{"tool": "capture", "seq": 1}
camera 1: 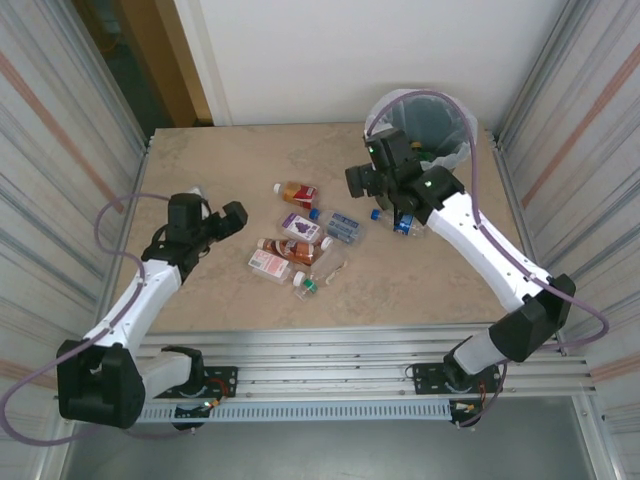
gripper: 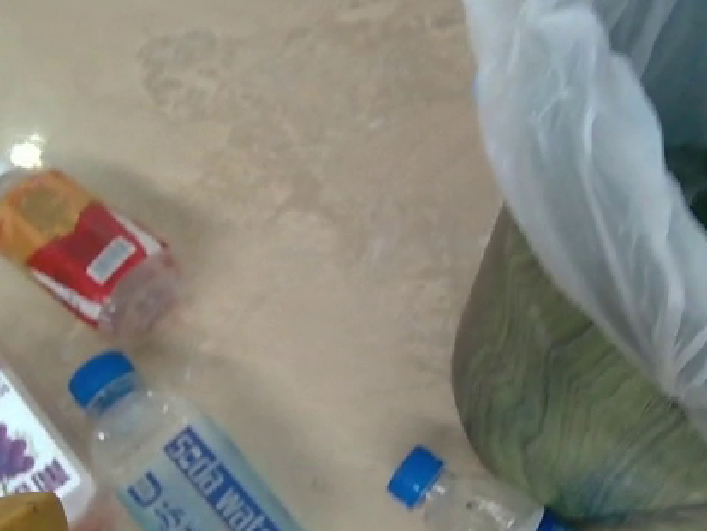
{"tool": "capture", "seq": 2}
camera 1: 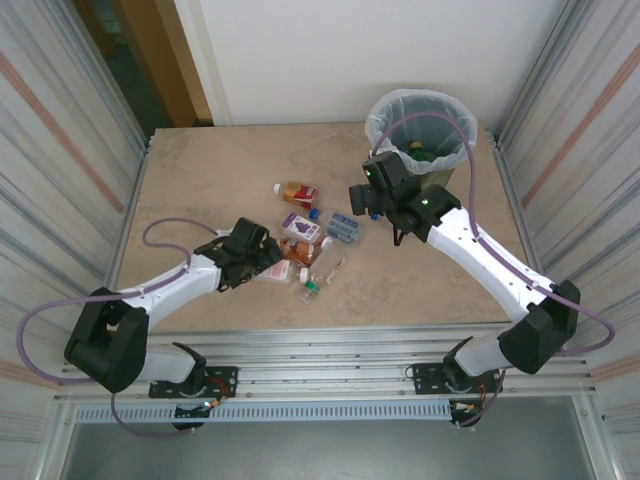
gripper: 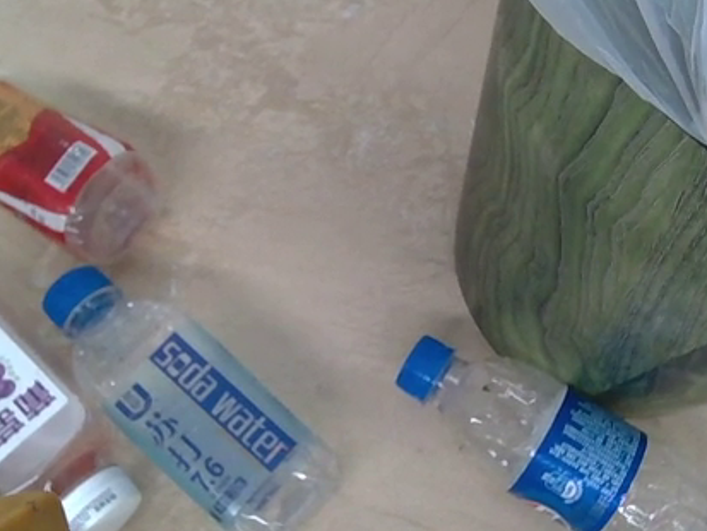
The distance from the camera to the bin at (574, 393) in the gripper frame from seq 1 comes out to 8.8 inches.
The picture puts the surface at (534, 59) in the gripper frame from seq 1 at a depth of 6.2 inches.
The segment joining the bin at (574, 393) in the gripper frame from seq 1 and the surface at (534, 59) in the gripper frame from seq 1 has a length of 4.7 inches.
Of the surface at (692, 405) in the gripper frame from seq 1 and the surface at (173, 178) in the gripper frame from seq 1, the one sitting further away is the surface at (173, 178) in the gripper frame from seq 1.
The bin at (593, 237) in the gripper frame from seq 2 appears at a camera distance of 7.9 inches.
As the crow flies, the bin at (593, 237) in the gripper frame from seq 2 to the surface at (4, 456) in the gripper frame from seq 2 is 10.0 inches.
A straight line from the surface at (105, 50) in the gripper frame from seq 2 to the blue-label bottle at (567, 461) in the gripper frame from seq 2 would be 14.1 inches long.
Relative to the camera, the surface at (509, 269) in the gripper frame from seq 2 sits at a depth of 10.9 inches.
